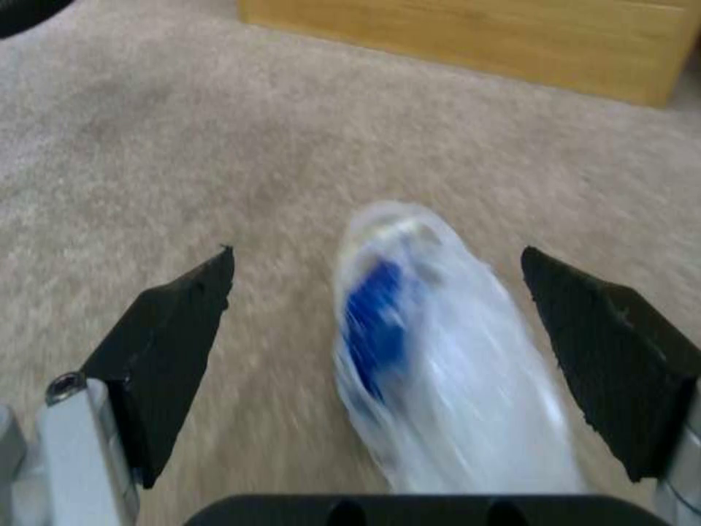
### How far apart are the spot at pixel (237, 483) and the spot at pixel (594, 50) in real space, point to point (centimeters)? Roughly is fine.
49

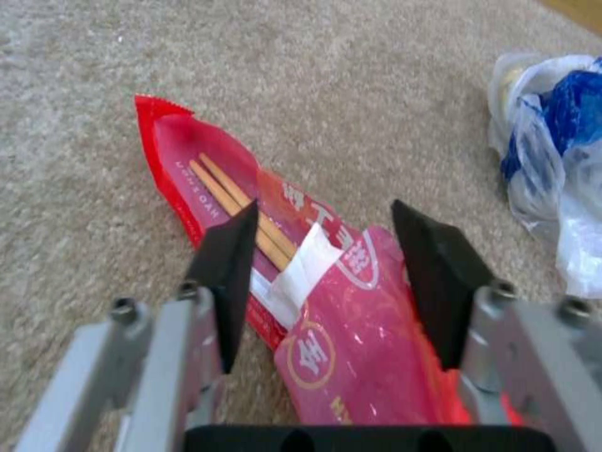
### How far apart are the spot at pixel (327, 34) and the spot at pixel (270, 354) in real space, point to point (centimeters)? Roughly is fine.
22

